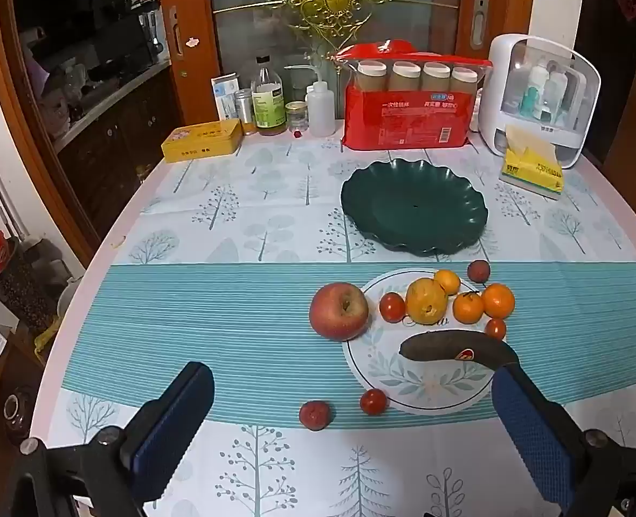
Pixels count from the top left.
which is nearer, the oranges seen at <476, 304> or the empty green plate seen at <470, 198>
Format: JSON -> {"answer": "oranges"}
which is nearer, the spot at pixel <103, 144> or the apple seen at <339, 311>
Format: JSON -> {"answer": "apple seen at <339, 311>"}
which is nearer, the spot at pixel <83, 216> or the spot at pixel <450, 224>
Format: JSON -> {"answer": "spot at pixel <450, 224>"}
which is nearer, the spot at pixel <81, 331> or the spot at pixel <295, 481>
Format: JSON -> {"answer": "spot at pixel <295, 481>"}
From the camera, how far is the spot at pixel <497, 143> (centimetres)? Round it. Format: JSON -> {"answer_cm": 64}
